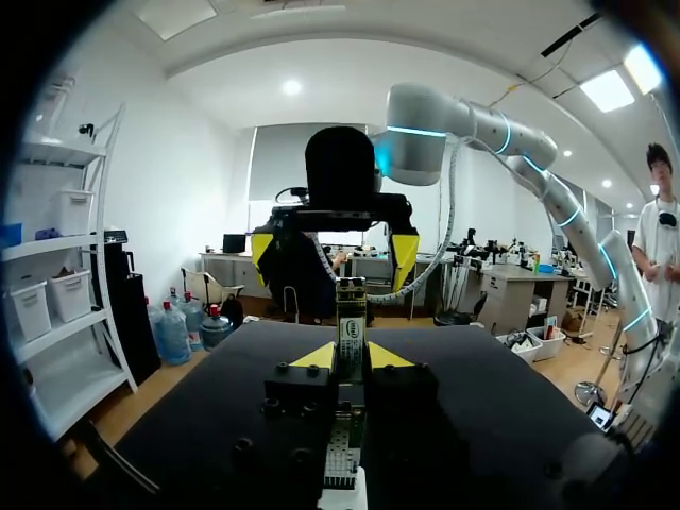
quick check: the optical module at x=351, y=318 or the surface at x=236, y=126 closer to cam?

the optical module at x=351, y=318

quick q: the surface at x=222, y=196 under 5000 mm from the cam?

yes

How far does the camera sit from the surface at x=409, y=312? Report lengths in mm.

2782 mm

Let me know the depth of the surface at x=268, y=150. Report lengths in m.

2.801 m

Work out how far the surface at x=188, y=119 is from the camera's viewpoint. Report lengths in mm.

1608 mm

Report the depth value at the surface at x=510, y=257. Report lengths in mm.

2391 mm

